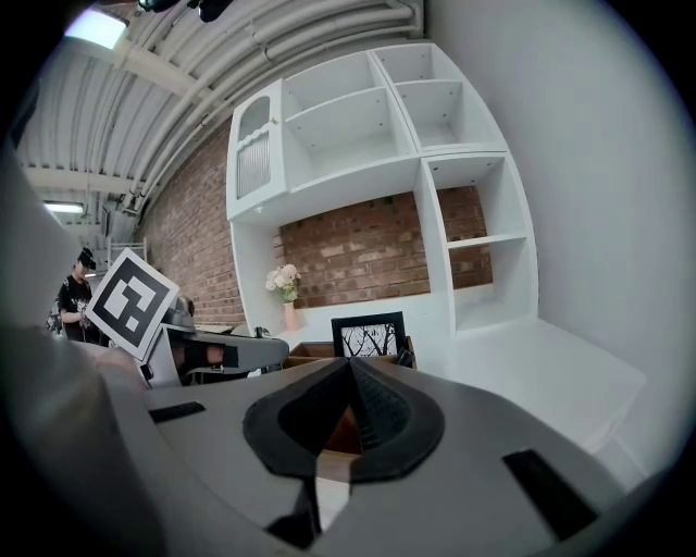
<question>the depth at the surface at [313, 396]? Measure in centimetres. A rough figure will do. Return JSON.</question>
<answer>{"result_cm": 7}</answer>
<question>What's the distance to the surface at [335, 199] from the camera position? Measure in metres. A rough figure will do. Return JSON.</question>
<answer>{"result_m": 0.60}</answer>
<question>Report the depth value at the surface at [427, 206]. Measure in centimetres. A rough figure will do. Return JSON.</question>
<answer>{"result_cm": 44}</answer>
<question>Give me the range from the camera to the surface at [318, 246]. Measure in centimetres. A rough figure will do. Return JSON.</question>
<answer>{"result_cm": 81}</answer>
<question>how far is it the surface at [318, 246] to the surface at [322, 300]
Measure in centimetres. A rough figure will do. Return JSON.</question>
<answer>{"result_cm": 28}</answer>
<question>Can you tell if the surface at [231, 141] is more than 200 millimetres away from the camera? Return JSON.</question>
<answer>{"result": true}</answer>
